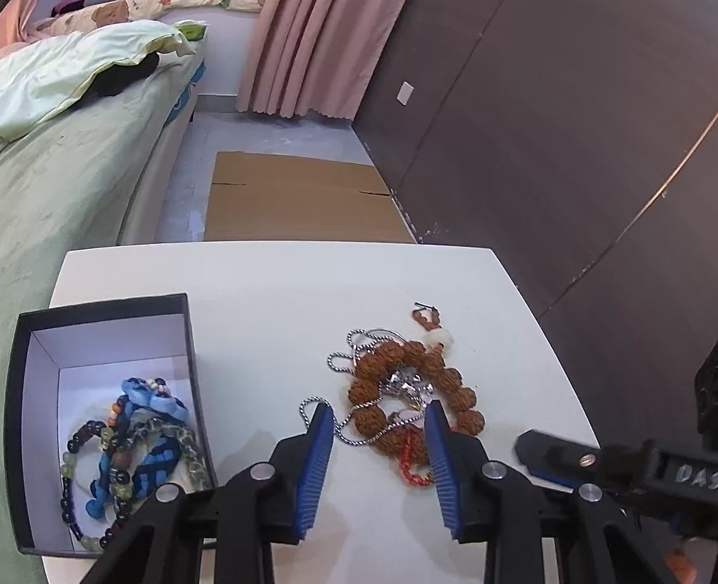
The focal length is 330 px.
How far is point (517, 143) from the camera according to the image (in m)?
0.727

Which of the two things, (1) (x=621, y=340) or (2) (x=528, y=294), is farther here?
(2) (x=528, y=294)

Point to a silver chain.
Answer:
(338, 365)

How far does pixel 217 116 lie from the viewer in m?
1.385

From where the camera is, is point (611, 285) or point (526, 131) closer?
point (611, 285)

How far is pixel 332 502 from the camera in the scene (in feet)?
0.522

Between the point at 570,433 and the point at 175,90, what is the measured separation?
1.038 meters

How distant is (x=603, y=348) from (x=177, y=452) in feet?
2.325

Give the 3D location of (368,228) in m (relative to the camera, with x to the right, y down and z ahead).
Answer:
(0.031, -0.215, 1.108)

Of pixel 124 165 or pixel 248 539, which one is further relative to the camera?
pixel 124 165

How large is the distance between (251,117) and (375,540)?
5.823 feet

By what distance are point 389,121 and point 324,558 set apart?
58.79 inches

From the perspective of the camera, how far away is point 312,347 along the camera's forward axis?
8.81 inches

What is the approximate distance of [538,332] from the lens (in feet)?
1.020

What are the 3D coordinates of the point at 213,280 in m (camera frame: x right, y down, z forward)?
(-0.110, -0.011, 0.232)

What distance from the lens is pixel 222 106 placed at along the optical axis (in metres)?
1.376

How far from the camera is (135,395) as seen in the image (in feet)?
0.417

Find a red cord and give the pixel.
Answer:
(412, 461)

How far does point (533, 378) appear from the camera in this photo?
0.880 feet
